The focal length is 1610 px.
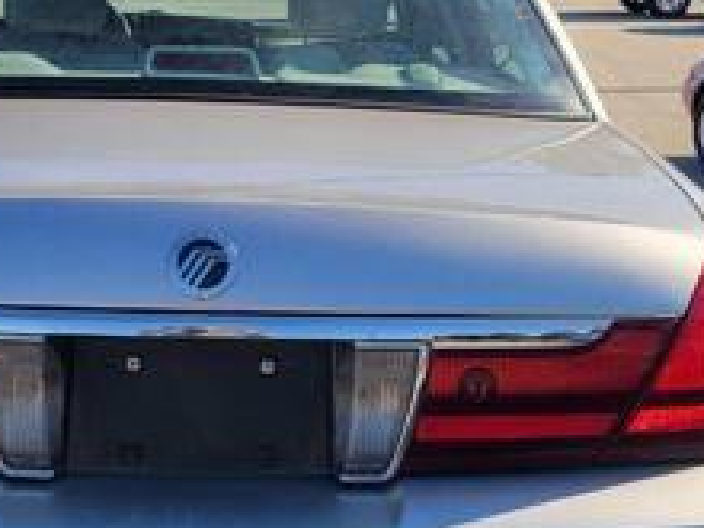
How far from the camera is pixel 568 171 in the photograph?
2669 mm

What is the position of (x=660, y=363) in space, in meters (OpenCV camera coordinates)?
(0.44, 0.14, 2.34)

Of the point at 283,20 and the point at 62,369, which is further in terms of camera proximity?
the point at 283,20

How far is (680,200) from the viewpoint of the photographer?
2612 millimetres

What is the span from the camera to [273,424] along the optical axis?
2.24m

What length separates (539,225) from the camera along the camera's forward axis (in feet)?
7.59

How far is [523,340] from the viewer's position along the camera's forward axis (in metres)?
2.26

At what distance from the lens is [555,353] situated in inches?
89.9

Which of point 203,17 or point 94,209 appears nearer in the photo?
point 94,209

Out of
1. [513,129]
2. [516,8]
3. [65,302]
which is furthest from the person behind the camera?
[516,8]

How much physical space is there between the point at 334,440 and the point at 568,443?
0.34 m

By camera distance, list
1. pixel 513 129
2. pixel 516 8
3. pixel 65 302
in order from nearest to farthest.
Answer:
1. pixel 65 302
2. pixel 513 129
3. pixel 516 8

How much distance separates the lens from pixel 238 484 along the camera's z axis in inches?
88.3

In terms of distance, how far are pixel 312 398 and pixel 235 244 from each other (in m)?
0.24

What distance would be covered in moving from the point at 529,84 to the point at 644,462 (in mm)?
1204

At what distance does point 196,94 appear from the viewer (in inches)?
121

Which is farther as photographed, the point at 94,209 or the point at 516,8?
the point at 516,8

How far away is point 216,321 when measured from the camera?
2.14 m

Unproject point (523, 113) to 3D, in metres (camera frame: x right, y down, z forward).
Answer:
(0.33, -0.30, 3.19)

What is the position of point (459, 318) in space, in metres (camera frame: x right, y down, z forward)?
(0.15, 0.07, 2.22)

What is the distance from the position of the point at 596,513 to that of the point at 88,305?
76cm

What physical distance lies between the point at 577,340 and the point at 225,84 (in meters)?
1.14

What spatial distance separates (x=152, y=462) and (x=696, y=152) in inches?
347
